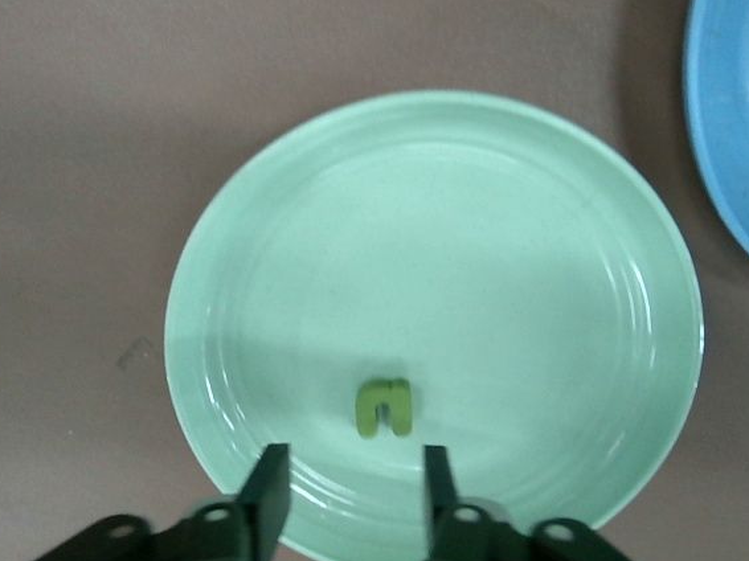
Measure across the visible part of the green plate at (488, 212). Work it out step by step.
True size ≈ 19.4 cm
Opposite edges: (172, 402), (690, 254)
Apparent size = √((690 − 172)² + (402 − 254)²) = 539 px
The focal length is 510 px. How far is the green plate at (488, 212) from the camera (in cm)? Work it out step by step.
Depth = focal length × true size / apparent size = 510 × 19.4 / 539 = 18.4 cm
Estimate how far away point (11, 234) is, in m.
0.203
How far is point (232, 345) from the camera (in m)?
0.208
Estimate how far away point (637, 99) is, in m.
0.184
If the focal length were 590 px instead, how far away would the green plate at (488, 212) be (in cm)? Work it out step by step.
Depth = focal length × true size / apparent size = 590 × 19.4 / 539 = 21.2 cm
